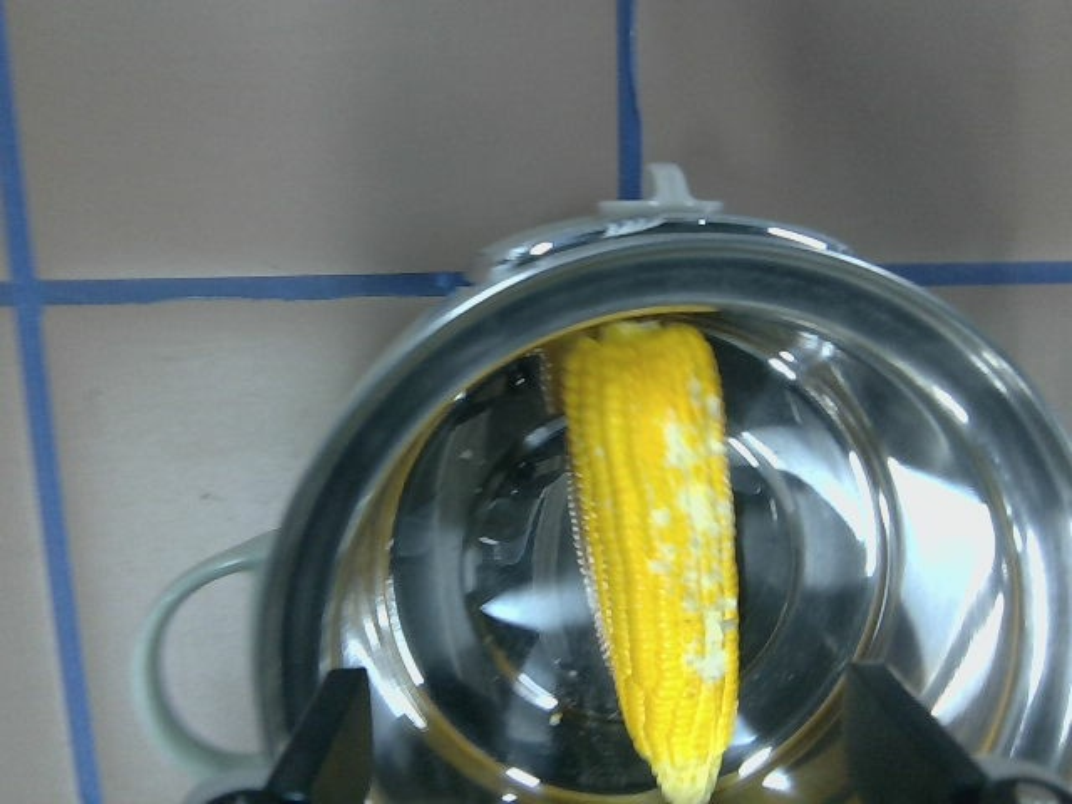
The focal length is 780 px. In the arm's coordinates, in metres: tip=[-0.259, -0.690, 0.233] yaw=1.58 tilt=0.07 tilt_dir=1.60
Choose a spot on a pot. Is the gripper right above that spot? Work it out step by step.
Pot: at (459, 585)
Going straight down, the gripper lands at: (551, 513)
Error right in the picture ~ -0.036 m
Error up in the picture ~ -0.029 m
Picture right, in the arm's axes = (cos(yaw), sin(yaw)) = (cos(1.58), sin(1.58)) = (-0.009, 1.000)
Picture up, in the arm's axes = (-sin(yaw), cos(yaw)) = (-1.000, -0.009)
Move = error right * picture right + error up * picture up = -0.036 * (-0.009, 1.000) + (-0.029) * (-1.000, -0.009) = (0.029, -0.036) m
Goal = tip + move = (-0.259, -0.690) + (0.029, -0.036) = (-0.230, -0.726) m
Length of the move = sqrt(0.029**2 + (-0.036)**2) = 0.046 m
Lined up (within 0.02 m)? 0.046 >= 0.02, so no
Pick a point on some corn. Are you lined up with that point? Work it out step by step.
Corn: at (639, 381)
Going straight down, the gripper lands at: (551, 513)
Error right in the picture ~ 0.026 m
Error up in the picture ~ 0.054 m
Picture right, in the arm's axes = (cos(yaw), sin(yaw)) = (cos(1.58), sin(1.58)) = (-0.009, 1.000)
Picture up, in the arm's axes = (-sin(yaw), cos(yaw)) = (-1.000, -0.009)
Move = error right * picture right + error up * picture up = 0.026 * (-0.009, 1.000) + 0.054 * (-1.000, -0.009) = (-0.054, 0.026) m
Goal = tip + move = (-0.259, -0.690) + (-0.054, 0.026) = (-0.313, -0.664) m
Length of the move = sqrt((-0.054)**2 + 0.026**2) = 0.060 m
Lined up (within 0.02 m)? 0.060 >= 0.02, so no
